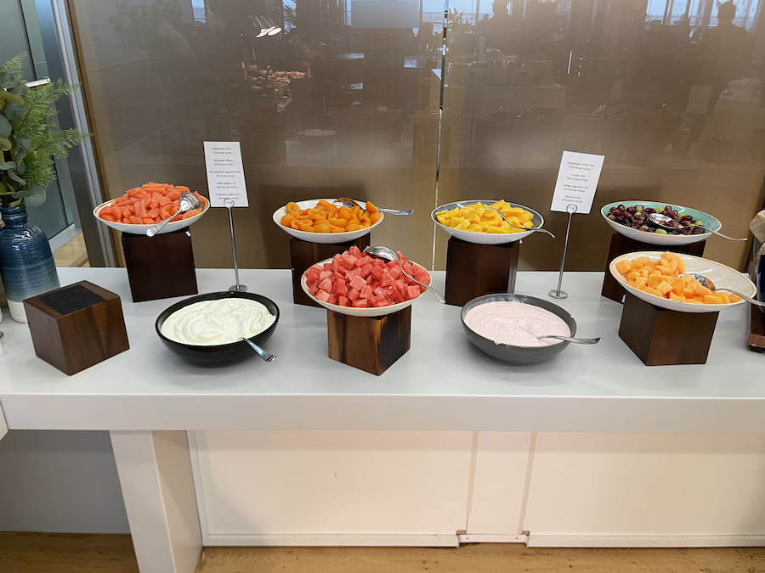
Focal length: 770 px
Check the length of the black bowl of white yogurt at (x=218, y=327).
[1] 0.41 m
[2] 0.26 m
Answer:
[2]
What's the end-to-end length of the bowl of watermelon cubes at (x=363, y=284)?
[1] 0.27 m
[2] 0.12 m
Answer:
[1]
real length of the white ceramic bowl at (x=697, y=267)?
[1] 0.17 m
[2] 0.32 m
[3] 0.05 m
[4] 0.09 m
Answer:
[2]
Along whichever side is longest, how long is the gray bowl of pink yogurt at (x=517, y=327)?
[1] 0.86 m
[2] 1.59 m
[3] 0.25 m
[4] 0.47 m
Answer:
[3]
